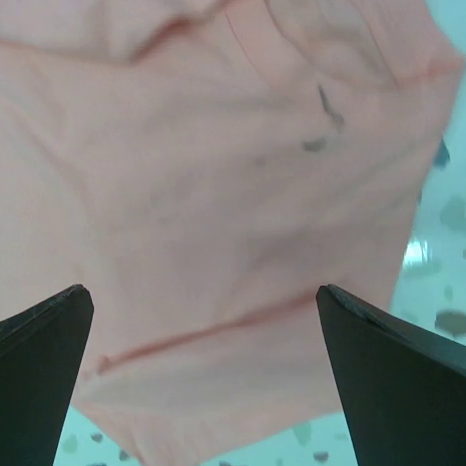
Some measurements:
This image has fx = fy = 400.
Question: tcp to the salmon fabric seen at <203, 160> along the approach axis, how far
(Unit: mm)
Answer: 102 mm

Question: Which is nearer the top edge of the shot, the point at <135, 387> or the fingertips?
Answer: the fingertips

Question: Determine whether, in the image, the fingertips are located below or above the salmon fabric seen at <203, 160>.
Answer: below

